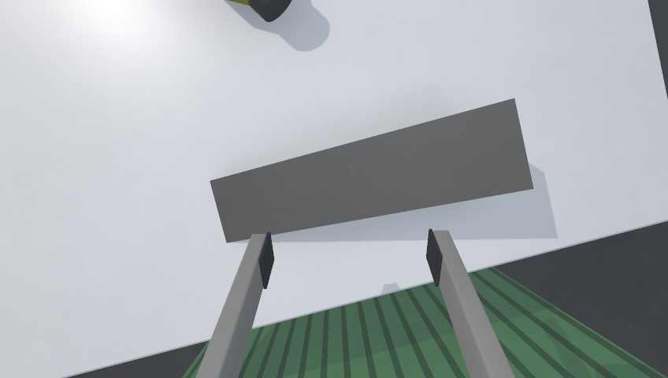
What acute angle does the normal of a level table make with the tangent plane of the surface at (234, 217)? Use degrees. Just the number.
68
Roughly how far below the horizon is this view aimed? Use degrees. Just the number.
86
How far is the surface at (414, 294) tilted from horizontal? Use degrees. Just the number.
90
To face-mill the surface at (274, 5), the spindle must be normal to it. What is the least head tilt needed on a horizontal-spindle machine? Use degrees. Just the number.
0
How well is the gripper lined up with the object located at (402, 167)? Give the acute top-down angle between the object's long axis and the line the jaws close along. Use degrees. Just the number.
12
